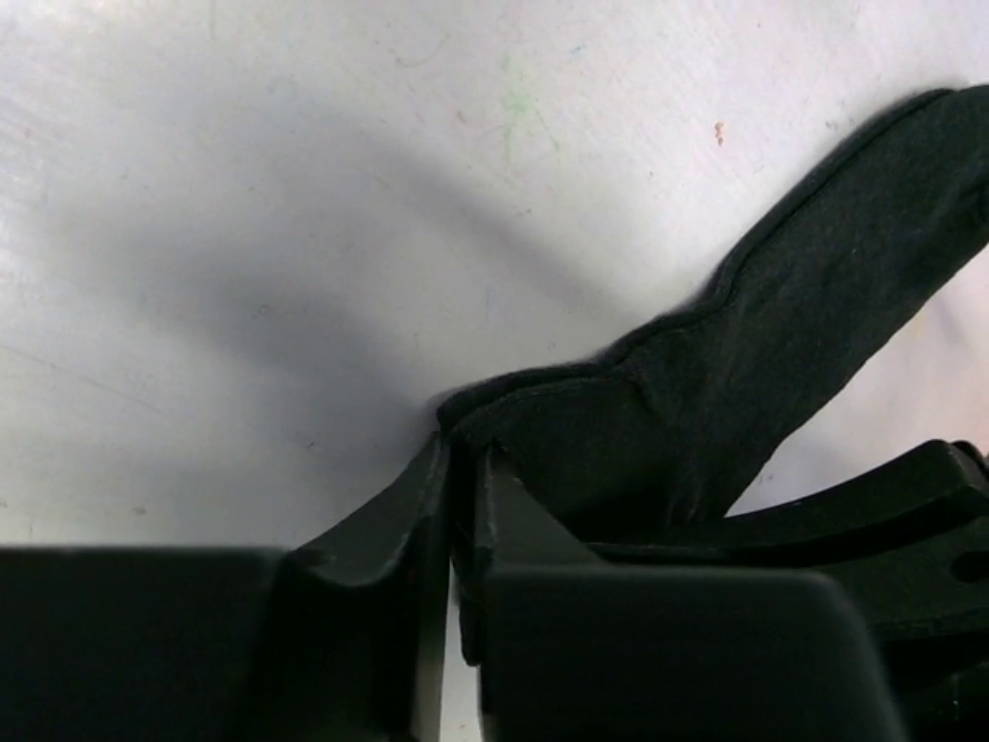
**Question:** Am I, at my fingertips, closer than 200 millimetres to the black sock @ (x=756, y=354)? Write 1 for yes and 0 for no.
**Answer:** 1

